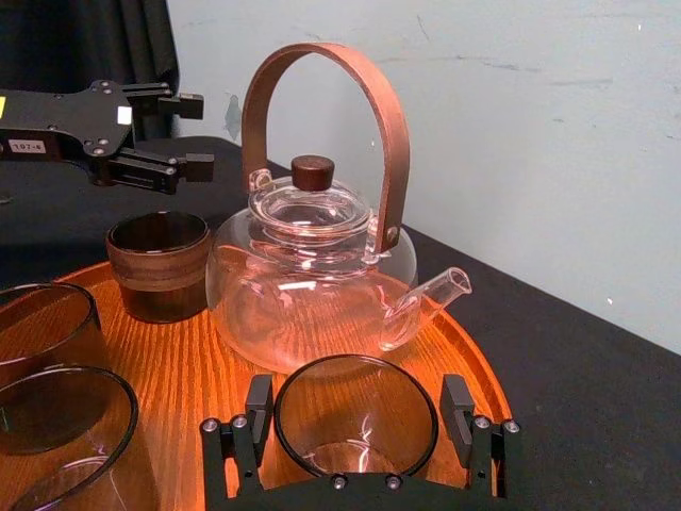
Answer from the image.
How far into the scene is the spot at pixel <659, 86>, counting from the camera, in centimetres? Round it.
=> 29 cm.
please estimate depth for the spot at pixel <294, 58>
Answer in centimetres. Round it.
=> 25 cm.
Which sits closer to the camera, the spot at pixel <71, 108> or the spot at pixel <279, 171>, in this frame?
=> The spot at pixel <71, 108>.
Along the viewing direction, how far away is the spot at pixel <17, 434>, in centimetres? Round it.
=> 18 cm.
